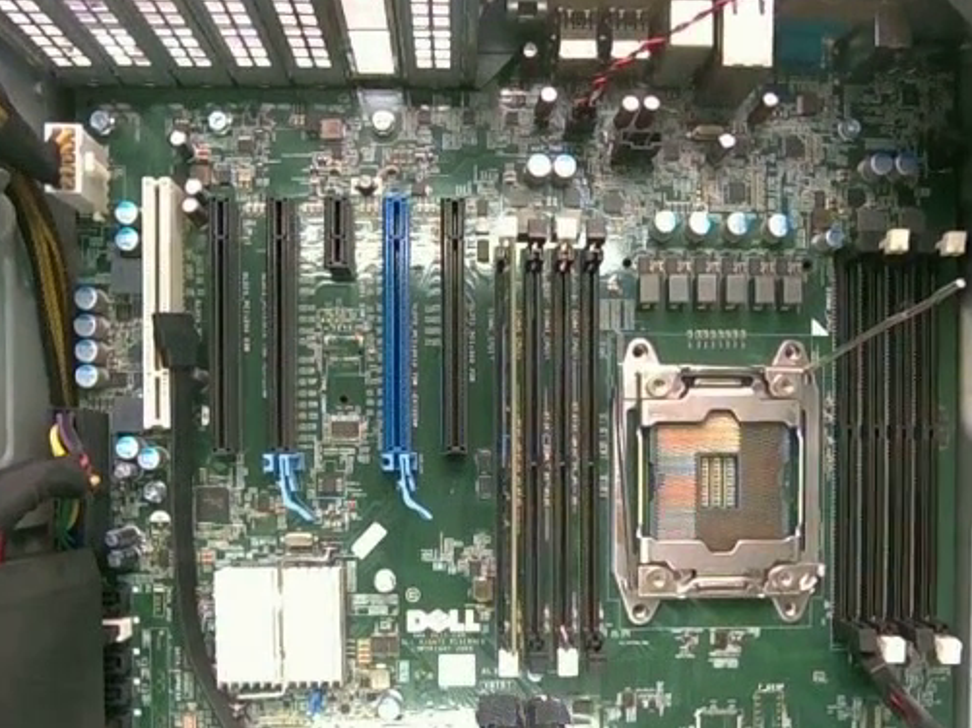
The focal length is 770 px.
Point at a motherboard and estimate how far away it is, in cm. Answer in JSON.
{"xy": [538, 439], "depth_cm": 27.5}
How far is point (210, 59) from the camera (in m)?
0.25
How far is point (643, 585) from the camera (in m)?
0.27
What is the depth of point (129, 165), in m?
0.27
